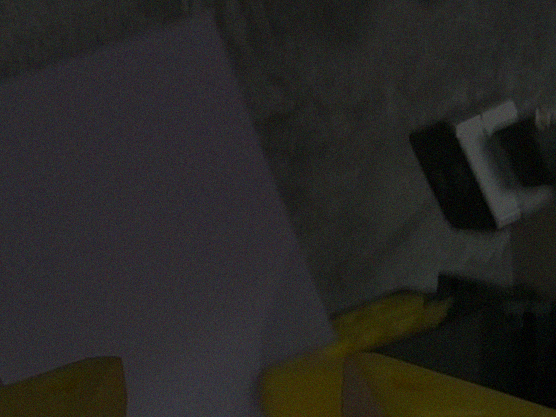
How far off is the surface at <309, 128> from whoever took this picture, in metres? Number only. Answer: 0.257
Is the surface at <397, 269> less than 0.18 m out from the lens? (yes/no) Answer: no
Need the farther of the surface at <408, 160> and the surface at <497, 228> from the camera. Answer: surface at <408, 160>
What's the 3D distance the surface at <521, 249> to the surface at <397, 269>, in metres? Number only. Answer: 0.105
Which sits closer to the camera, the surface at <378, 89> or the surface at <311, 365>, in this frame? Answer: surface at <311, 365>
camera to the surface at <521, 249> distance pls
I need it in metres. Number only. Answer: 0.208
